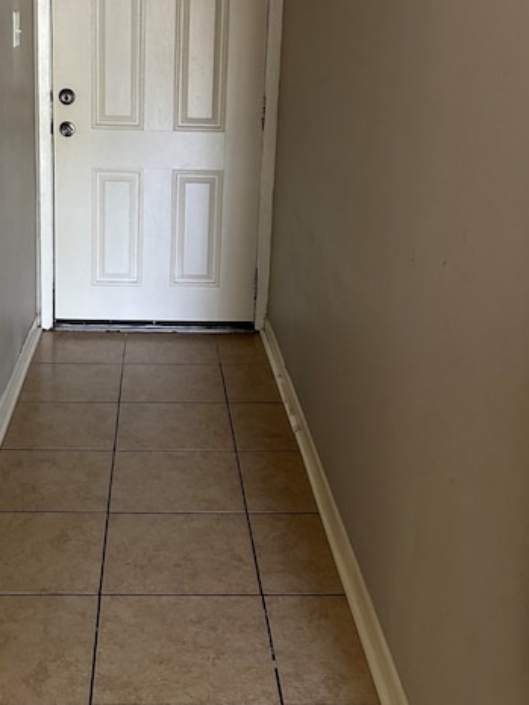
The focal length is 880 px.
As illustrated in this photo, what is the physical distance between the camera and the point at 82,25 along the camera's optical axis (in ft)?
11.3

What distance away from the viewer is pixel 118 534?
7.83 ft

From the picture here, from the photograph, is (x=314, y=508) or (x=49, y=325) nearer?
(x=314, y=508)

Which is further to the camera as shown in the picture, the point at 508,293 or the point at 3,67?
the point at 3,67

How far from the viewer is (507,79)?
1276mm

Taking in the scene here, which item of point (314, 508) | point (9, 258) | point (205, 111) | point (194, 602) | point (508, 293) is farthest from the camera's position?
point (205, 111)

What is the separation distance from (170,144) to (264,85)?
47 cm

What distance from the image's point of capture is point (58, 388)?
10.6 ft

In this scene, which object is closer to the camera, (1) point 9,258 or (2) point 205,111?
(1) point 9,258

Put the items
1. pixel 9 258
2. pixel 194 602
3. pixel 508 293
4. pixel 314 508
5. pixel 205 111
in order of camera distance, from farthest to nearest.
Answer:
pixel 205 111 → pixel 9 258 → pixel 314 508 → pixel 194 602 → pixel 508 293

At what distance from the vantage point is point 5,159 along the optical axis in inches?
112

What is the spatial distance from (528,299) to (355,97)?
45.3 inches

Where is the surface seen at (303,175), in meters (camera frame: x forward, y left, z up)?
(3.00, -0.14, 0.61)

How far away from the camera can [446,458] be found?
5.12ft

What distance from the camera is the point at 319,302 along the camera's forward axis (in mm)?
2703

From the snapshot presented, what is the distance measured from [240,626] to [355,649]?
0.26 metres

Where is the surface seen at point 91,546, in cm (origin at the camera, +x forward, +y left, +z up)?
(233, 45, -50)

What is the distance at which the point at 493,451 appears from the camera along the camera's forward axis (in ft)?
4.46

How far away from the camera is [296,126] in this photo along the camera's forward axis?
3164 mm

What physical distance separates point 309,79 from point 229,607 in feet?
5.54

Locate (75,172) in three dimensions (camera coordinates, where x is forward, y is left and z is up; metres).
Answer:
(3.64, 0.80, 0.76)

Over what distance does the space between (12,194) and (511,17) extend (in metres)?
2.15

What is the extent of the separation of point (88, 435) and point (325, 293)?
93 centimetres
